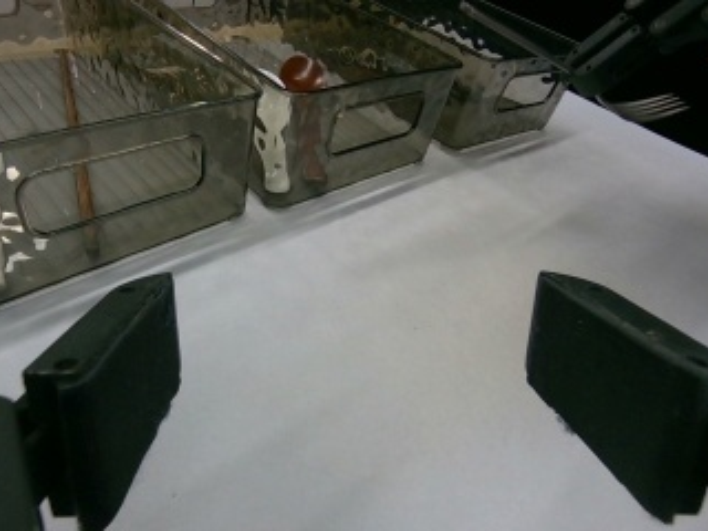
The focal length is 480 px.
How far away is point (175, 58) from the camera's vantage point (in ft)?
0.94

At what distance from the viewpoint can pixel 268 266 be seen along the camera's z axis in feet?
0.85

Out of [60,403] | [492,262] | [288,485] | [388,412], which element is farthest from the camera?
[492,262]

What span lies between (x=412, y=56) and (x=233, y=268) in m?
0.23

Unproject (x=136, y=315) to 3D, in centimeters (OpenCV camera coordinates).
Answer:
(-3.6, 0.8, 7.6)

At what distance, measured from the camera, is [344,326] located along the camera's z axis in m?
0.24

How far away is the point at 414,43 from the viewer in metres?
0.37

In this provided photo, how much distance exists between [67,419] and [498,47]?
0.53 meters

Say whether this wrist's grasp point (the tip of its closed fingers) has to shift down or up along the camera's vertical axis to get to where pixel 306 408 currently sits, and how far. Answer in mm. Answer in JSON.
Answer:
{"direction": "down", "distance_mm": 53}

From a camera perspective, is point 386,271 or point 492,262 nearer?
point 386,271

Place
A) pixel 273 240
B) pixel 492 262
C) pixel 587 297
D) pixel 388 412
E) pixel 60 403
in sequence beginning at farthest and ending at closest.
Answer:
pixel 492 262 > pixel 273 240 > pixel 388 412 > pixel 587 297 > pixel 60 403

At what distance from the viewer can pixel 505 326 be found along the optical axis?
0.27 metres

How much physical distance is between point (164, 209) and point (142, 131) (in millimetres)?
46

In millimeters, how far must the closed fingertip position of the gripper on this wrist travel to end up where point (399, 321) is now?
141

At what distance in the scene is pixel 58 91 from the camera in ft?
1.10

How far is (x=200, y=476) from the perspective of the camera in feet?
0.56

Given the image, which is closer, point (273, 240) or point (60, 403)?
point (60, 403)

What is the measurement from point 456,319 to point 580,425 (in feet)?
0.57

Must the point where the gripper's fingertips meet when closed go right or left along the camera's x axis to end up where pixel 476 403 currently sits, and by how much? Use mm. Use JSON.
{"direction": "right", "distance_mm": 56}

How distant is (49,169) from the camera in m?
0.18

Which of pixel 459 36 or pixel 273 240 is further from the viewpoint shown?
pixel 459 36

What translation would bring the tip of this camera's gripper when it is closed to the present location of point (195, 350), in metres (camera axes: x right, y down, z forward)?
(-0.071, 0.030, 0.095)

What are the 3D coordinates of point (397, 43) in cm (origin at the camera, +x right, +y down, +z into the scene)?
(3.4, -17.8, 38.7)

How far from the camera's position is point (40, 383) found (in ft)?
0.19

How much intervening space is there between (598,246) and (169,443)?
307mm

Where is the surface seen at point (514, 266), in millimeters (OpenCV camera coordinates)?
(100, 1, 310)

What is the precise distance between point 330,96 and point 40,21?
0.28 metres
